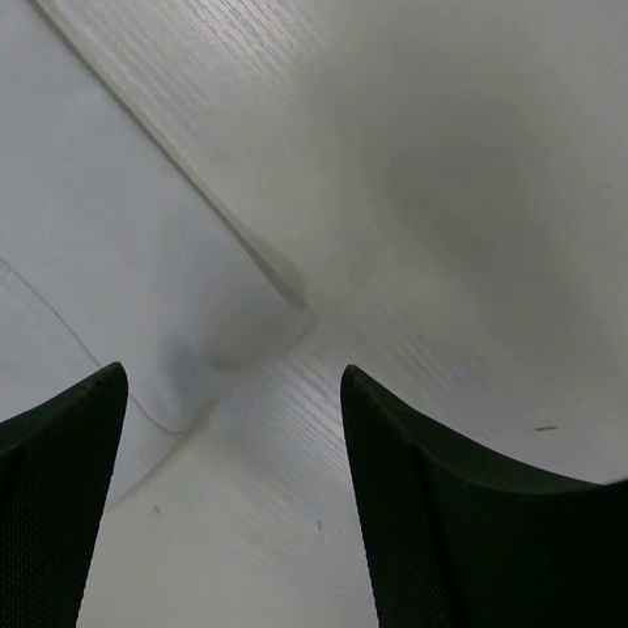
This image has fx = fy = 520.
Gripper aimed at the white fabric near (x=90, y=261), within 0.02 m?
no
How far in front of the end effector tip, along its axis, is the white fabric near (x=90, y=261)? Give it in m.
0.048
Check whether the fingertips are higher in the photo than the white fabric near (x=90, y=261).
no
